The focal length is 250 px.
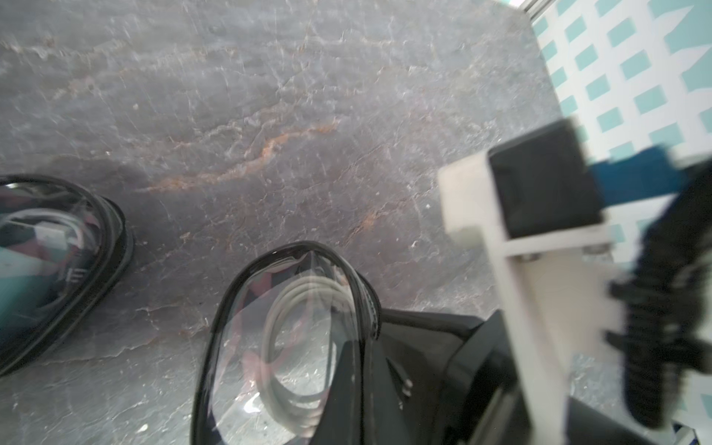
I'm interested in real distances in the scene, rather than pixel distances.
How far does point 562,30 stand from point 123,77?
701 mm

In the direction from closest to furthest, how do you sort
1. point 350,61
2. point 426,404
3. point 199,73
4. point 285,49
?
1. point 426,404
2. point 199,73
3. point 285,49
4. point 350,61

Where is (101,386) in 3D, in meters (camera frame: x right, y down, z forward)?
(-0.157, 0.097, 0.152)

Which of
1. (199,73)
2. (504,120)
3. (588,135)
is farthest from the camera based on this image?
(588,135)

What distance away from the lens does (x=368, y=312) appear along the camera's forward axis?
9.9cm

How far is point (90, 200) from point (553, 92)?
0.639 metres

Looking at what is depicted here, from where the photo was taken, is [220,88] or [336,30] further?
[336,30]

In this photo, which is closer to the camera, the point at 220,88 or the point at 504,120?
the point at 220,88

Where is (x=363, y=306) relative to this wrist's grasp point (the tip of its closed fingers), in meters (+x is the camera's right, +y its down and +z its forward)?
(0.002, -0.017, 0.003)

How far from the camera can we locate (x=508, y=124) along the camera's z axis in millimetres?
381

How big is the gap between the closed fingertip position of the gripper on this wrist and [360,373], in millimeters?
18

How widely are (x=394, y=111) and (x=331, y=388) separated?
0.284 meters

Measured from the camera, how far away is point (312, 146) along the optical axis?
245mm

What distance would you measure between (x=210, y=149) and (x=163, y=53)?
0.089 m

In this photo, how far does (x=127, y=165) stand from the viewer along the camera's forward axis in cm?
18.4

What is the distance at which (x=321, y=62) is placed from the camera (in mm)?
274

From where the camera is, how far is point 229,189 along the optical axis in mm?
206

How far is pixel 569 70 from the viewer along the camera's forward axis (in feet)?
1.588

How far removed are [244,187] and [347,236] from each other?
0.099 m

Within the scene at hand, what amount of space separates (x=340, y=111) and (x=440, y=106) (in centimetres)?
14.7

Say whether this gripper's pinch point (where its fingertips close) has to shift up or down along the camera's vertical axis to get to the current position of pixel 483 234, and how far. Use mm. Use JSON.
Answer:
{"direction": "up", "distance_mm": 44}

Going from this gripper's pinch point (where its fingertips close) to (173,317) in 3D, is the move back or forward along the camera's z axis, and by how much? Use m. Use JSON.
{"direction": "forward", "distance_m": 0.077}

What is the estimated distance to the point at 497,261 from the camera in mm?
84

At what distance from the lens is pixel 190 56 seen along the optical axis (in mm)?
221

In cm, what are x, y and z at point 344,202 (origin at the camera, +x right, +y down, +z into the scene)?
(-1.4, -1.3, 24.4)

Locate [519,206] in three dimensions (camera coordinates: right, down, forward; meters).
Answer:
(0.050, -0.003, 0.078)
